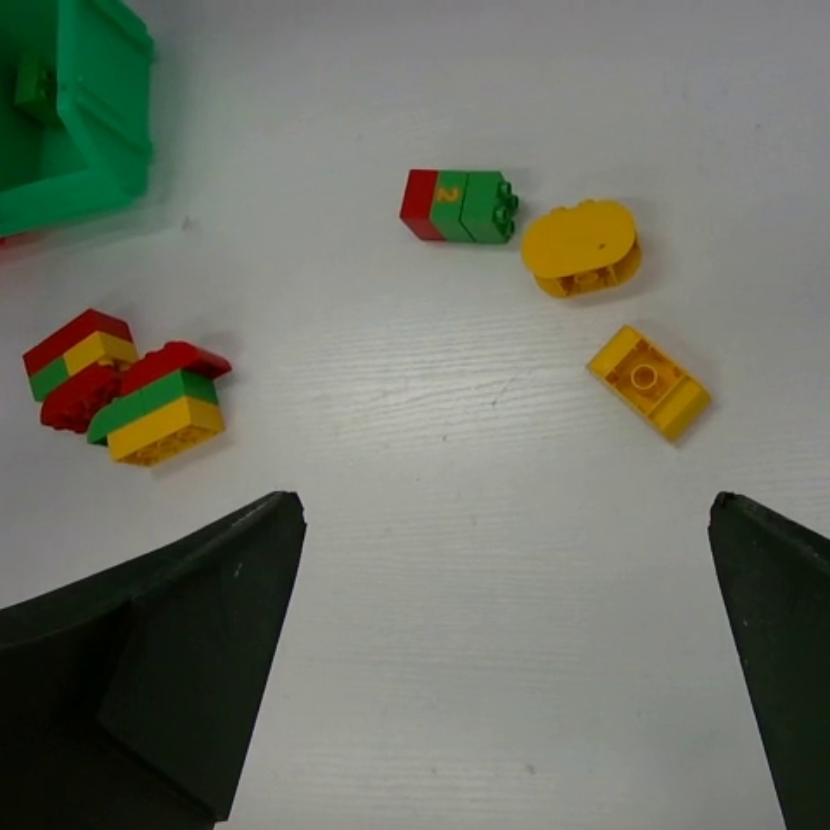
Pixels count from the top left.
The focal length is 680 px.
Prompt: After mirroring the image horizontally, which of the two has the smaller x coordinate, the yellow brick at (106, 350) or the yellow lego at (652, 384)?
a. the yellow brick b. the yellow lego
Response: b

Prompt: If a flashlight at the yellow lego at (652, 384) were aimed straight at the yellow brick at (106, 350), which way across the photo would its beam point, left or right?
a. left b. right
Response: a

